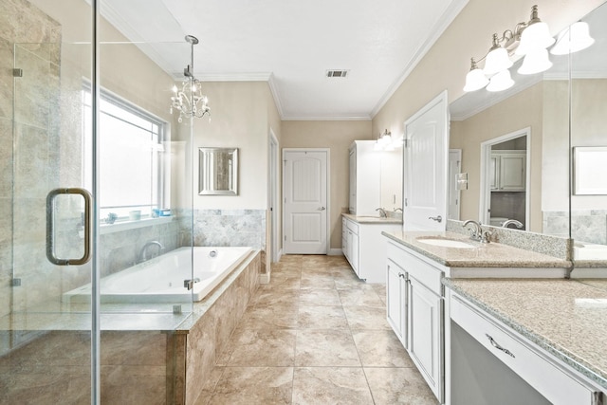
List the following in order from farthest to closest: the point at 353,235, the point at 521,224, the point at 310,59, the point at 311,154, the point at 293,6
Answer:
the point at 311,154 → the point at 353,235 → the point at 310,59 → the point at 293,6 → the point at 521,224

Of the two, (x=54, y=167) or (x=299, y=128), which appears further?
(x=299, y=128)

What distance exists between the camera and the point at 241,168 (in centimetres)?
359

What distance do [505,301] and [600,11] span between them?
1260mm

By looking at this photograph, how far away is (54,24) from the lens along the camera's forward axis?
1273 mm

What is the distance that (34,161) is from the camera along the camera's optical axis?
1169 mm

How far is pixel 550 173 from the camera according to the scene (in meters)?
1.36

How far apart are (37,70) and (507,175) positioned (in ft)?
8.11

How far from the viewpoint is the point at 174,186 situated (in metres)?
1.83

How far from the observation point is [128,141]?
57.2 inches

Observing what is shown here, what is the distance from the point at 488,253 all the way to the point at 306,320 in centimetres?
166

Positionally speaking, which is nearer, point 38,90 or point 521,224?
point 38,90

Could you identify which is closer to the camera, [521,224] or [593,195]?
[593,195]

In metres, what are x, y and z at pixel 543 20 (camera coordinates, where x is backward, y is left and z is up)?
(-1.46, -1.27, 0.96)

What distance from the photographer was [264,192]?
357 centimetres

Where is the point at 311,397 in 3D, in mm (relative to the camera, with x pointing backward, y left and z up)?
(-1580, -46, -1114)

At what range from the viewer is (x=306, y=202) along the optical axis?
17.4ft

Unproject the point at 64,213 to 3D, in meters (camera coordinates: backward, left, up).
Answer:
(-1.16, 1.01, -0.05)

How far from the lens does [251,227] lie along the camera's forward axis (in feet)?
11.7

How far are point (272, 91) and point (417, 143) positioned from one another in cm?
218

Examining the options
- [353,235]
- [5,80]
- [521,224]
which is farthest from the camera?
[353,235]

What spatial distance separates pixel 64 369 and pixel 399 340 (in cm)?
205

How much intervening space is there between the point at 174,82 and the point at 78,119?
846 millimetres
